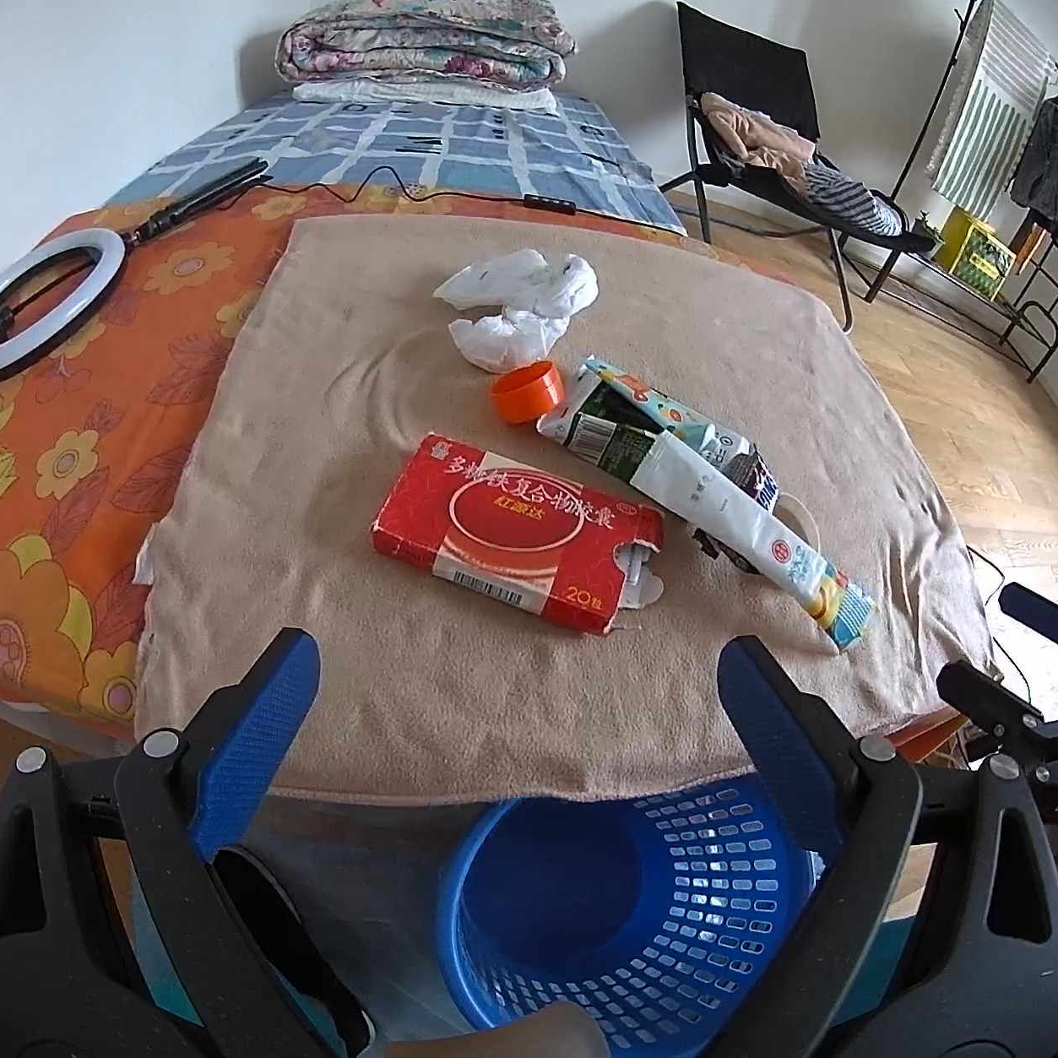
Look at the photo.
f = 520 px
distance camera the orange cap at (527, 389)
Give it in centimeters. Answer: I'd estimate 31.8cm.
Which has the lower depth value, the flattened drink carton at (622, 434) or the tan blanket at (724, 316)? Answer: The flattened drink carton, by the look of it.
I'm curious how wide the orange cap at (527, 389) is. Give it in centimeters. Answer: 4.7cm or so.
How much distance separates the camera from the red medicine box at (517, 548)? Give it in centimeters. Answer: 26.6cm or so.
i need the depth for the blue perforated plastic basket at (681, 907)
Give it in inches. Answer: Estimated at 13.7in.
